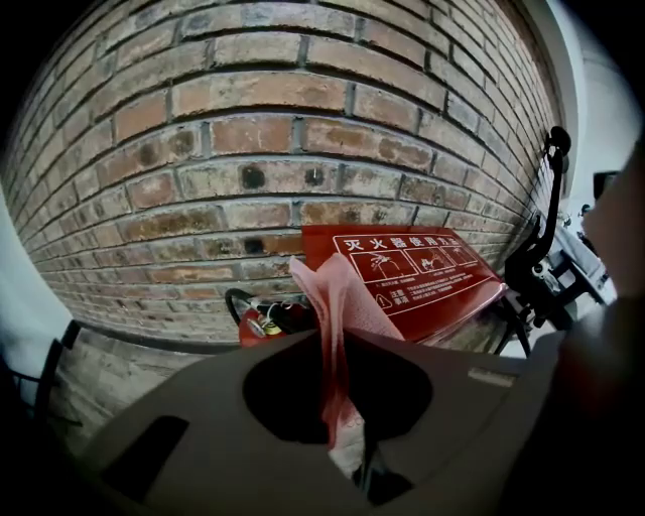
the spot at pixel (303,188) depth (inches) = 8.5
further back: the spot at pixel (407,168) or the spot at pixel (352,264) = spot at pixel (407,168)
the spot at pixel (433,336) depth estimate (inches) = 5.0
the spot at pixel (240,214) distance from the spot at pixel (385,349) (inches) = 9.7
